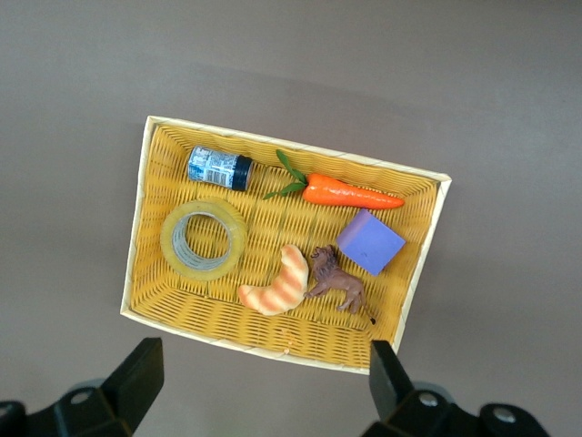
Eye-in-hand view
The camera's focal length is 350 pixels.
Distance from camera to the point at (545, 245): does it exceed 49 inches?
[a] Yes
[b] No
[b]
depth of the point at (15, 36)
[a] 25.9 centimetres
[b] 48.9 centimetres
[b]
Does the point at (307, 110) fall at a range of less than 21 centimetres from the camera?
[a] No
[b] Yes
[a]
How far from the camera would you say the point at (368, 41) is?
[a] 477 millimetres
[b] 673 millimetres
[a]
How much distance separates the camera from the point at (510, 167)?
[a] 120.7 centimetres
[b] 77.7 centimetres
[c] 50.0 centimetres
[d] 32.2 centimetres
[c]
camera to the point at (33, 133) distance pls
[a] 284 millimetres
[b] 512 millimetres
[b]
